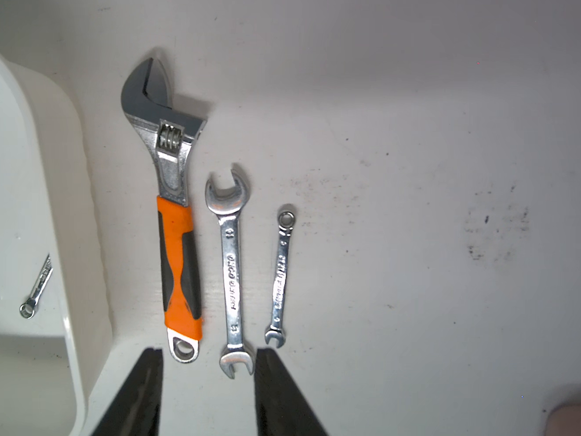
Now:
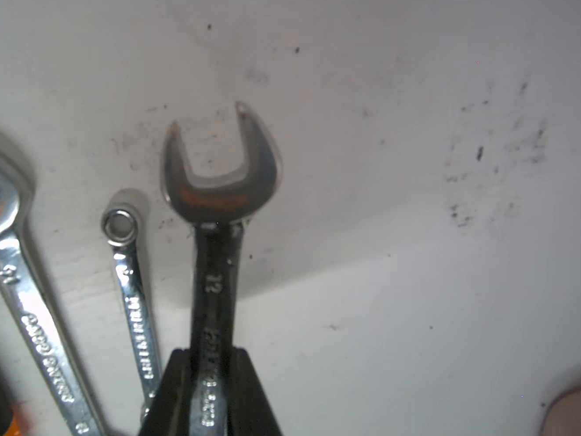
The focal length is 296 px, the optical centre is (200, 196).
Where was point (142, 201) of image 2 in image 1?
[296, 211]
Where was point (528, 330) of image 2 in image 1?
[527, 343]
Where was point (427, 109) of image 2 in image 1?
[454, 191]
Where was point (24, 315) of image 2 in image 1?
[227, 255]
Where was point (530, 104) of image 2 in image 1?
[517, 197]
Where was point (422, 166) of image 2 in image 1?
[451, 220]
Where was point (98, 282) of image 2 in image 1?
[264, 247]
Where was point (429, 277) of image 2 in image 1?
[454, 287]
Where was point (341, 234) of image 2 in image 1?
[400, 249]
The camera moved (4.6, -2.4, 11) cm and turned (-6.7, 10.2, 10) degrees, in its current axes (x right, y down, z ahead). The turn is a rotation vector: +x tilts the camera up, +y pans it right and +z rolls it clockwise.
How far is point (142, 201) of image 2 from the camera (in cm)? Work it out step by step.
Match in image 1: (296, 211)
Lens distortion: small
Without the rotation = (296, 211) rotated by (6.7, -10.2, -10) degrees = (239, 165)
Shift in x = 239 - 142 = 97 px
Pixels from centre = 239 - 200 = 39 px
Depth = (focal length × move right - pixels from centre × move ahead) / shift = (296 × 4.6 - 39 × 11) / 97 = (1361.6 - 429) / 97 = 932.6 / 97 = 9.6 cm
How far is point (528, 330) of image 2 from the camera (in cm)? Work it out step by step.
Match in image 1: (527, 343)
Lens distortion: small, but non-square pixels can throw off triangulation
Depth ≈ 12.7 cm
